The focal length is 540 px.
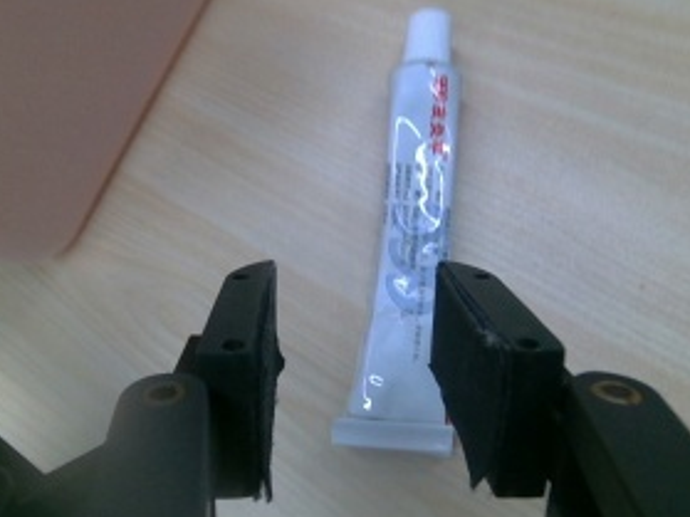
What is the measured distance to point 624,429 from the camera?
0.064m

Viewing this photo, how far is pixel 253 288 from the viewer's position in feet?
0.304

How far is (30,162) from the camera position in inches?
6.18

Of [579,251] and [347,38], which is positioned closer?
[579,251]

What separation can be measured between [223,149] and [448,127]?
0.078m

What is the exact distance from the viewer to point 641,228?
16.2cm

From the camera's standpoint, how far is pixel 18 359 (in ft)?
0.629

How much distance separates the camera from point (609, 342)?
0.525 feet

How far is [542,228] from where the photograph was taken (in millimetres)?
167

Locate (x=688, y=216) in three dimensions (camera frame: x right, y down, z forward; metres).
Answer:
(0.098, -0.012, 0.161)

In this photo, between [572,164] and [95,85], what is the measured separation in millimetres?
150

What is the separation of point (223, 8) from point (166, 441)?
17.7 cm

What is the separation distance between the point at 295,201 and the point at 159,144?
57mm

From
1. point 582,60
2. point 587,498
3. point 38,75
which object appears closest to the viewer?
point 587,498

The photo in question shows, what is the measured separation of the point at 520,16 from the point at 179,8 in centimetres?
11.3

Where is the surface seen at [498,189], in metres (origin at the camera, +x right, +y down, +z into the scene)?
(0.047, -0.021, 0.171)

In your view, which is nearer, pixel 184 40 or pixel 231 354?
pixel 231 354

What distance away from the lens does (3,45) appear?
0.132 meters

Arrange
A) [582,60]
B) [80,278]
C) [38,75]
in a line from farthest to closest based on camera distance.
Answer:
[80,278]
[582,60]
[38,75]

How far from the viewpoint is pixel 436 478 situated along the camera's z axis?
0.162 m

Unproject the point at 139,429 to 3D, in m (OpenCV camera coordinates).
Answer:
(-0.024, 0.020, 0.061)

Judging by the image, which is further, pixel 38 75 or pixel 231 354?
pixel 38 75

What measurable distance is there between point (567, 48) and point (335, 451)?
5.71 inches
